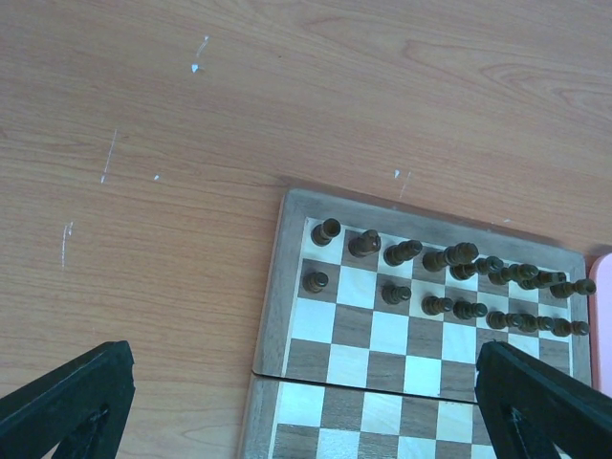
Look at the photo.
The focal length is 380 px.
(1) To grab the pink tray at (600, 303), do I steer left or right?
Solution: right
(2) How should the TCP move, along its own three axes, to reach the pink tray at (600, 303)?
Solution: right by 0.284 meters, down by 0.141 meters, forward by 0.224 meters
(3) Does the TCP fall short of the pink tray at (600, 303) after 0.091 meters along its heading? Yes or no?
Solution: yes
